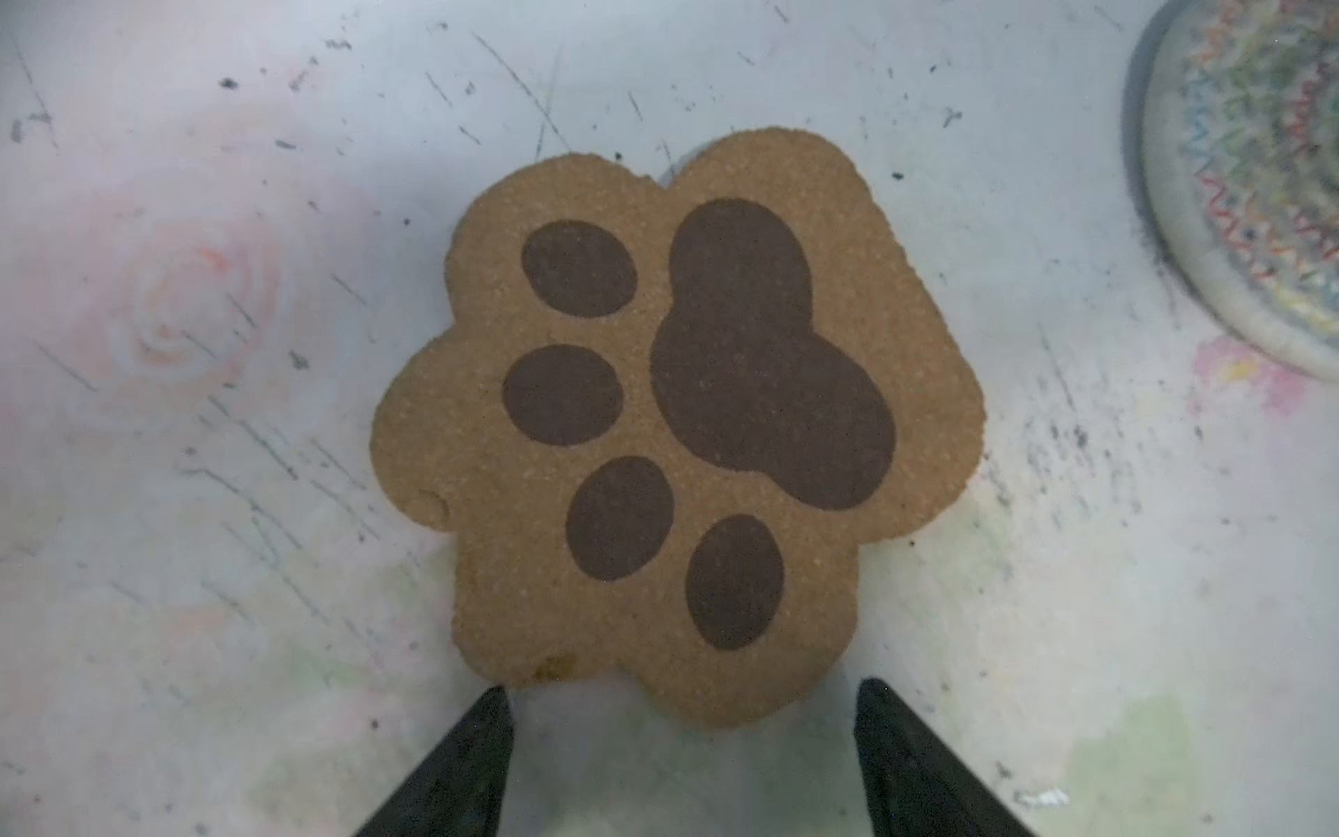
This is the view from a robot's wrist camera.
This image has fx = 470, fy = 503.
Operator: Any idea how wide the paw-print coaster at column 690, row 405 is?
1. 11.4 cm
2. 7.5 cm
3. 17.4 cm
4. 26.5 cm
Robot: 1. 11.4 cm
